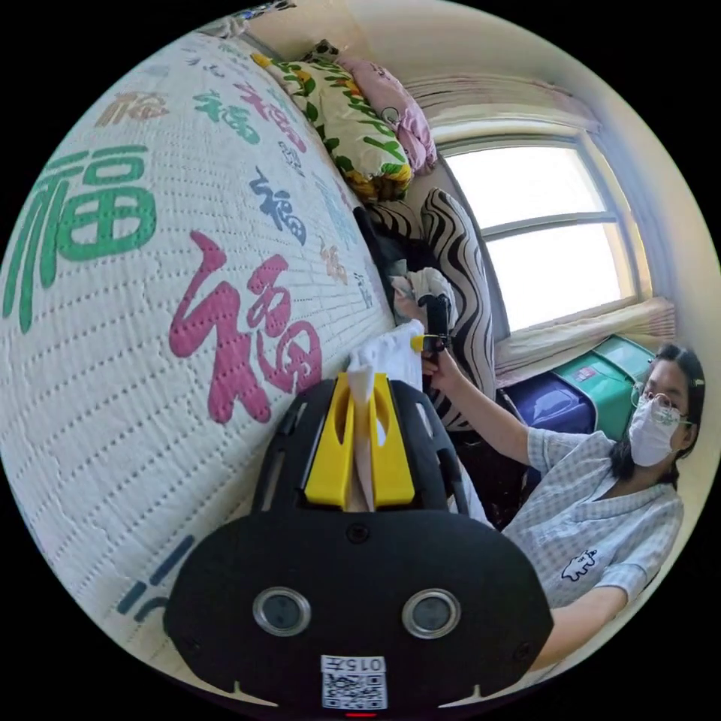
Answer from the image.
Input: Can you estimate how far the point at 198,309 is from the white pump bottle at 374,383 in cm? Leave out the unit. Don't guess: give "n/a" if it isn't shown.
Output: n/a
